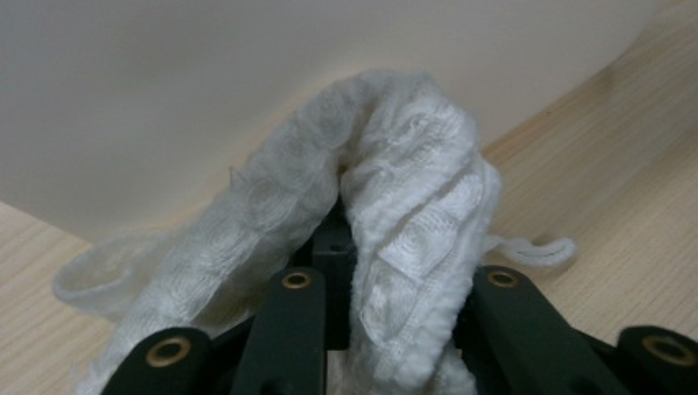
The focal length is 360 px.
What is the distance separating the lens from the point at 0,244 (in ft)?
0.629

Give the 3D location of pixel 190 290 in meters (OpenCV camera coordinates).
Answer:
(-0.034, 0.020, 0.076)

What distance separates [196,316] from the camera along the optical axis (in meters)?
0.076

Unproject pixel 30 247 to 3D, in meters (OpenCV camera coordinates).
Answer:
(-0.168, 0.026, 0.187)

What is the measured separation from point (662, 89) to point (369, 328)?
19.4 cm

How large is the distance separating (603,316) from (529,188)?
0.185 ft

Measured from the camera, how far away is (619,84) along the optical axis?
0.176 metres

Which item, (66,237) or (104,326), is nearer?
(104,326)

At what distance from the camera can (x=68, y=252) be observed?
7.13 inches

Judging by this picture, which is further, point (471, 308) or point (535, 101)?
point (535, 101)

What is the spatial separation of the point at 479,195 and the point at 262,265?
0.051 metres

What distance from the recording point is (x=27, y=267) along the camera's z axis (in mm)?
180

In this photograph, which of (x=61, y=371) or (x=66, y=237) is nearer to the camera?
(x=61, y=371)

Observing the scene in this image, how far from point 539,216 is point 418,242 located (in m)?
0.101

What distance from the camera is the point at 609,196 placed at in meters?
0.148

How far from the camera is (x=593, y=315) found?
0.417ft

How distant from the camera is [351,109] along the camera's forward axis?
7.9 cm

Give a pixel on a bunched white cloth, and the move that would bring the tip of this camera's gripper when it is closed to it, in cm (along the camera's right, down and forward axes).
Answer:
[395, 165], offset (0.0, -1.4, -3.7)
